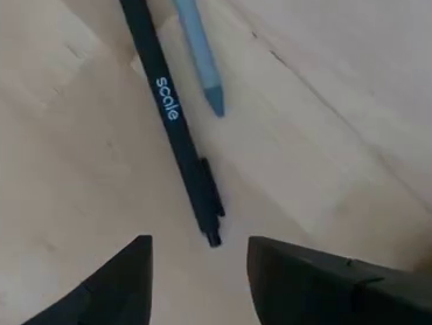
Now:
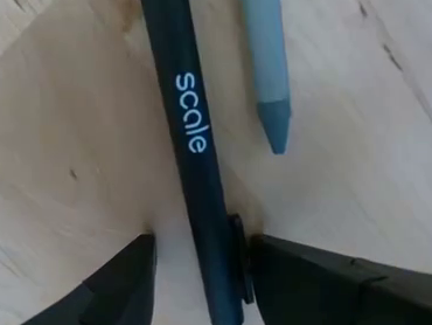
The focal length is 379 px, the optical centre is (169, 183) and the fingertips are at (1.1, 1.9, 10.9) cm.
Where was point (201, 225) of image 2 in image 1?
[180, 162]
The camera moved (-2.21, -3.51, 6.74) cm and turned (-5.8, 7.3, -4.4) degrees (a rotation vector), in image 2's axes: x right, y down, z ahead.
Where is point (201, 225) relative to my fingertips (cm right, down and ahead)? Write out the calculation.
In image 1: (180, 162)
Lens distortion: small
Without the rotation = (180, 162) rotated by (5.8, -7.3, 4.4) degrees = (135, 122)
Parallax in y = 122 - 225 = -103 px
Pixels from centre = 122 - 183 = -61 px
Depth = (focal length × move down - pixels from centre × move ahead) / parallax = (379 × (-3.51) - (-61) × 6.74) / (-103) = (-1330.29 - (-411.14)) / (-103) = -919.15 / (-103) = 8.9 cm
Right of the camera = (x - centre x) × depth / focal length = (201 - 169) × 8.9 / 379 = 0.8 cm
Down from the camera = (y - centre y) × depth / focal length = (225 - 183) × 8.9 / 379 = 1.0 cm
Offset = (right, down, depth) - fingertips = (0.8, 1.0, 8.9) - (1.1, 1.9, 10.9) = (-0.3, -0.9, -2.0) cm
Between the fingers? maybe
